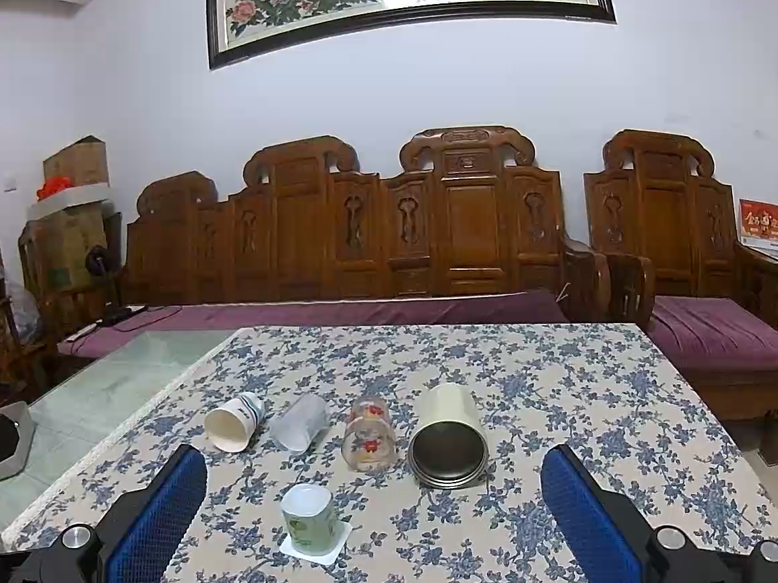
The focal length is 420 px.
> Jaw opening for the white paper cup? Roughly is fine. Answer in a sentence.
I'd estimate 6 cm.
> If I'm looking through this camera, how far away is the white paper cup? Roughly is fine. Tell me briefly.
55 cm.
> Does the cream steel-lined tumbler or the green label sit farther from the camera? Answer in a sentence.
I think the cream steel-lined tumbler.
